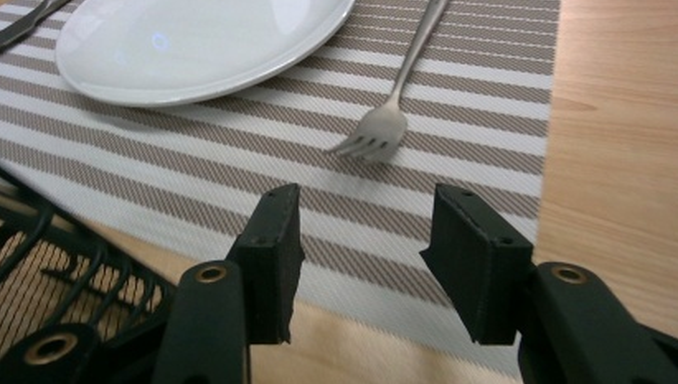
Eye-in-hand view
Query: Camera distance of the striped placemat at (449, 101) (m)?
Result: That's 0.183 m.
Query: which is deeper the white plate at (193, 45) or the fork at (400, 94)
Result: The white plate is deeper.
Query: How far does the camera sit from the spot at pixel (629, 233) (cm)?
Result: About 13.5 cm from the camera.
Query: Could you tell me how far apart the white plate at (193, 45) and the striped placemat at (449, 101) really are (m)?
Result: Looks like 0.168 m.
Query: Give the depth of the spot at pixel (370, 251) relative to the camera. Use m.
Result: The camera is 0.142 m from the spot at pixel (370, 251).
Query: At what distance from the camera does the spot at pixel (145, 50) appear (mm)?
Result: Maybe 238 mm.
